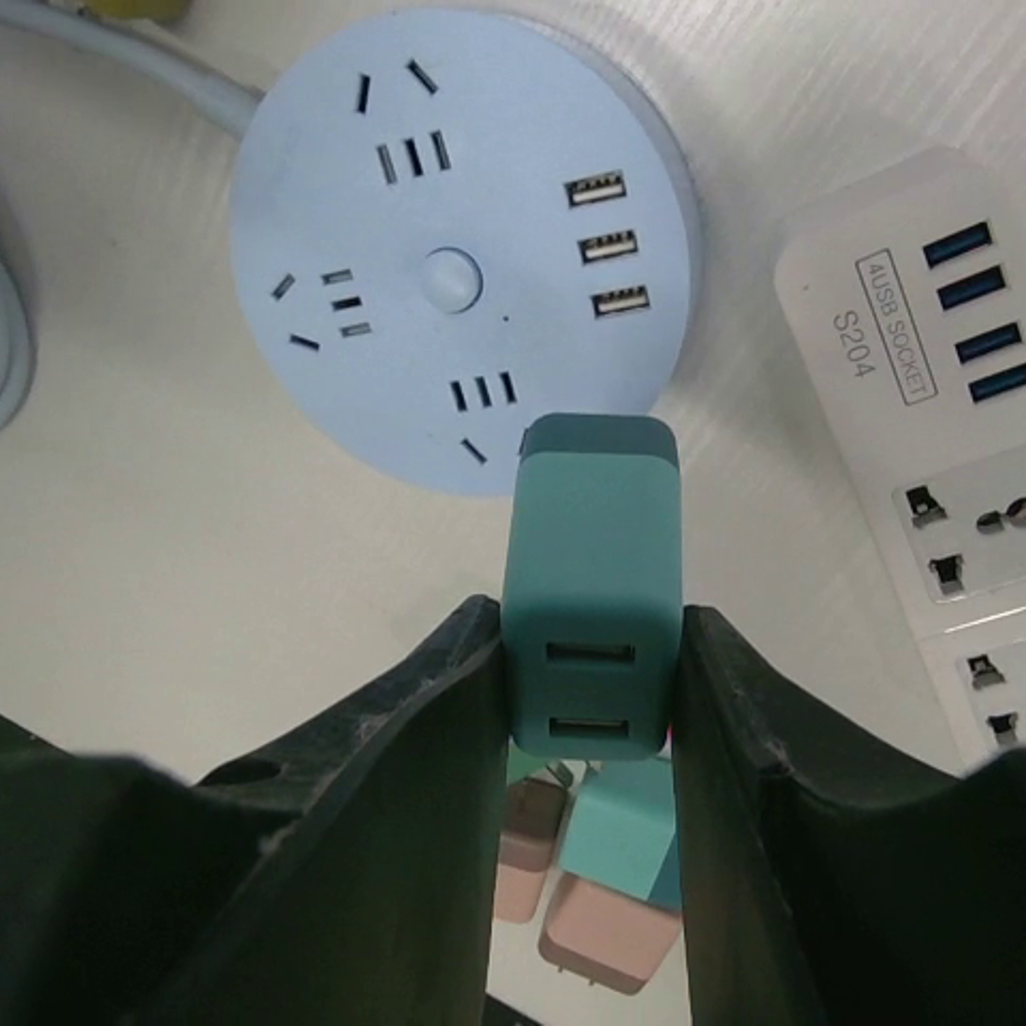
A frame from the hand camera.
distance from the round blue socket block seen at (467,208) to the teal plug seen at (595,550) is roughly 9 cm
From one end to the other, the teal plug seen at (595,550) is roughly 6 cm.
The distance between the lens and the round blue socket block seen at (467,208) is 18 cm.
